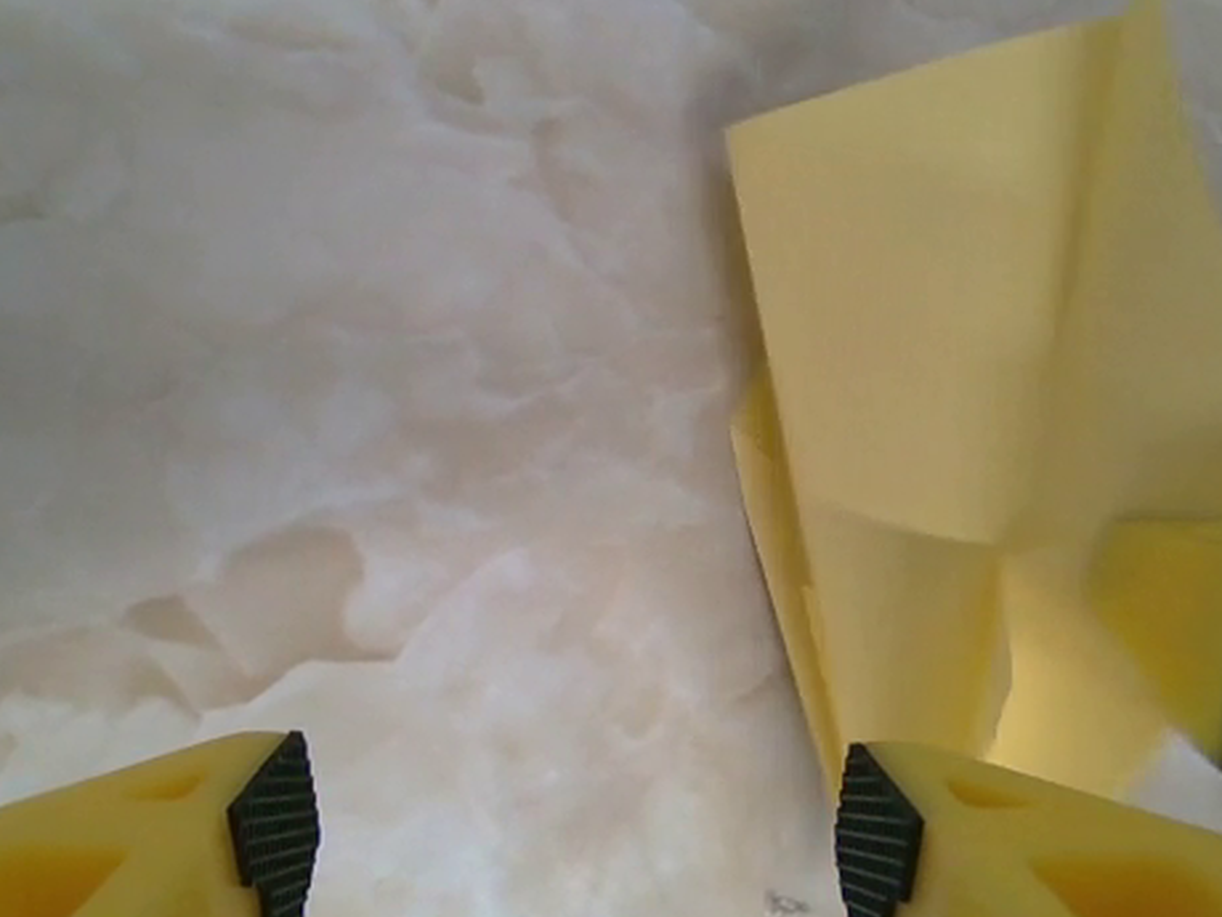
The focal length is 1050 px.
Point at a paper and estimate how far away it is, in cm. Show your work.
Position in the image: (1021, 357)
Endpoints: (895, 78), (1122, 784)
Span in pixels = √((1122 − 895)² + (784 − 78)²) = 742 px
Real span ≈ 14.0 cm
Distance = focal length × real span ÷ span in pixels = 1050 × 14.0 ÷ 742 = 19.8 cm
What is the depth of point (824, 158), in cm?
21.3
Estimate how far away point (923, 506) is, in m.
0.209
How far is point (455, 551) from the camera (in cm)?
19.7
